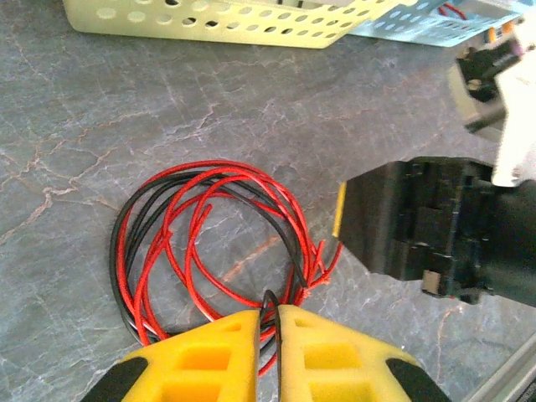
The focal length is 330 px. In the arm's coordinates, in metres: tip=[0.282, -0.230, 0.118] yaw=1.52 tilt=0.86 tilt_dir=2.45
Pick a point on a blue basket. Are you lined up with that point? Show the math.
Blue basket: at (417, 23)
Going straight down, the gripper lands at: (161, 299)
Offset right in the image ≈ 0.202 m
Offset up in the image ≈ 0.230 m
Image right, in the arm's axes = (cos(yaw), sin(yaw)) = (cos(1.52), sin(1.52)) = (0.051, 0.999)
Image up, in the arm's axes = (-sin(yaw), cos(yaw)) = (-0.999, 0.051)
Move = offset right · image right + offset up · image up = 0.202 · (0.051, 0.999) + 0.230 · (-0.999, 0.051) = (-0.219, 0.214) m
Target = tip + move = (0.282, -0.230) + (-0.219, 0.214) = (0.063, -0.016) m
Distance to move = √((-0.219)² + 0.214²) = 0.306 m
Lined up (within 0.02 m)? 0.306 ≥ 0.02, so no
